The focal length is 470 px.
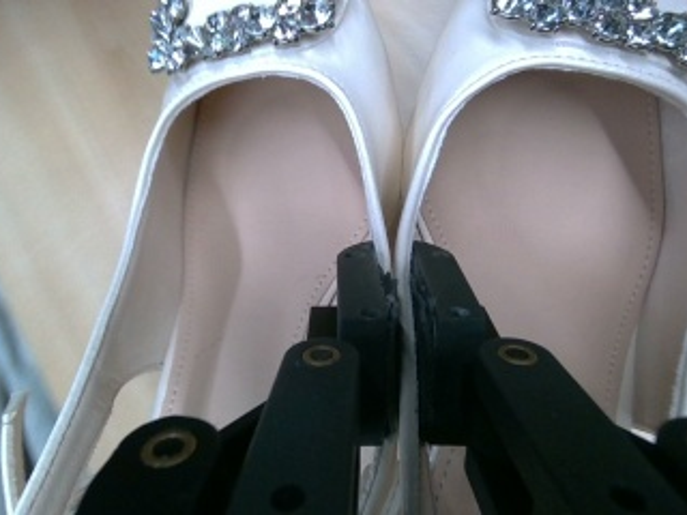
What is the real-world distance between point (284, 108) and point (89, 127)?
13.8 centimetres

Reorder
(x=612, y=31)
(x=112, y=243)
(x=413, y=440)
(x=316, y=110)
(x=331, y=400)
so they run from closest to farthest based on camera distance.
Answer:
(x=331, y=400) < (x=413, y=440) < (x=612, y=31) < (x=316, y=110) < (x=112, y=243)

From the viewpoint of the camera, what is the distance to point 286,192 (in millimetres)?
170

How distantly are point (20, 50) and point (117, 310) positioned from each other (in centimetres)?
21.5

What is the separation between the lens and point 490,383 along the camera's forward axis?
6.7 cm

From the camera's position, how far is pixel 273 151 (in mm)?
169

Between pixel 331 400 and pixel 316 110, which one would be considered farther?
pixel 316 110

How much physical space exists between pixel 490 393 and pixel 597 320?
0.397 feet

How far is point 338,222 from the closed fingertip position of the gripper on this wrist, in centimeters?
6.0

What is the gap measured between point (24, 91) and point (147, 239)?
180mm

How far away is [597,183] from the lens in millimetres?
162

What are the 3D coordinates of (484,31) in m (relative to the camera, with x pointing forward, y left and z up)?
(0.130, -0.040, 0.064)

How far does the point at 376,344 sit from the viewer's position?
0.262 ft

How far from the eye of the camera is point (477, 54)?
0.126 meters

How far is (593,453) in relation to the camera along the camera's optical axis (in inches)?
2.05

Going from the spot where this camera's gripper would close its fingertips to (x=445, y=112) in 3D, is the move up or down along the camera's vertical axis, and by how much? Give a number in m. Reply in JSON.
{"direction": "up", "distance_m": 0.045}

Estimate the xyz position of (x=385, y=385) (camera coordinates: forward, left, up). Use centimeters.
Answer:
(8.1, -0.7, -2.2)

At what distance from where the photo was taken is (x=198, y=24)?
139 mm

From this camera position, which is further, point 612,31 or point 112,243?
point 112,243

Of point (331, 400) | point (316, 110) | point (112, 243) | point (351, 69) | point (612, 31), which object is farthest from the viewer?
point (112, 243)

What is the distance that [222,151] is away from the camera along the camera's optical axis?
172 mm

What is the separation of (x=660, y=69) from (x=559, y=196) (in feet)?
0.187

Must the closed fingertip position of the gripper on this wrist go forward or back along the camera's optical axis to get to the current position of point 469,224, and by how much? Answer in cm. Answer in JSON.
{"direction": "forward", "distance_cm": 6.0}

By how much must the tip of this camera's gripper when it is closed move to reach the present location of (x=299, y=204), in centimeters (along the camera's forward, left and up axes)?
(5.7, 2.7, 2.8)

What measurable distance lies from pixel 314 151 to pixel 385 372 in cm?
10.4

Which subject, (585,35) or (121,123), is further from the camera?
(121,123)

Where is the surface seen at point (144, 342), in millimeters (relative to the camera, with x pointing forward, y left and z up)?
(155, 66, -28)
